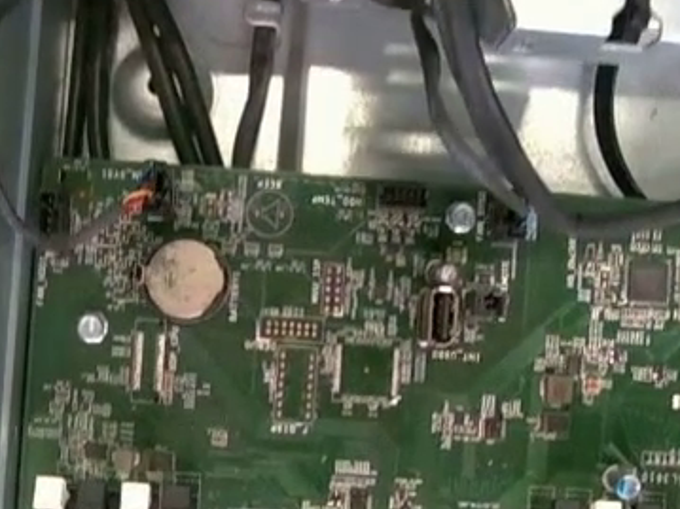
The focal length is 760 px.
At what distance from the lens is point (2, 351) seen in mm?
180

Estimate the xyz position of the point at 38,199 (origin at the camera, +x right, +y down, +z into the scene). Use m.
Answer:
(-0.078, -0.014, 0.193)

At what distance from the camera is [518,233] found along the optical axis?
202mm

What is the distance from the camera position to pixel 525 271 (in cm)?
20.3

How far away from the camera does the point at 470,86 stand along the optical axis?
14.2 cm

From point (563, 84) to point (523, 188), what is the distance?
7.1 cm

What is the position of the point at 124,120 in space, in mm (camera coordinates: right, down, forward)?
(-61, -38, 214)

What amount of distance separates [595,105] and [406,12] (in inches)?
2.33

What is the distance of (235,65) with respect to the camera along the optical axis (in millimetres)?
220

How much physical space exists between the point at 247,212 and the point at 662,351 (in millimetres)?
117

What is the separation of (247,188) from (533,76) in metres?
0.090

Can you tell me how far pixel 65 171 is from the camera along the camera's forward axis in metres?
0.196

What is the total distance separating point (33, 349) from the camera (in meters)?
0.190

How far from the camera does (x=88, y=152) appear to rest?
21.1 centimetres

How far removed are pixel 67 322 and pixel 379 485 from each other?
0.092 meters

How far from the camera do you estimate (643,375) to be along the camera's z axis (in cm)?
20.2

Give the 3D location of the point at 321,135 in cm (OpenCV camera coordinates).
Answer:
(-0.6, -3.3, 21.6)

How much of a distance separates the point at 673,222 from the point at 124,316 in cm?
14.4
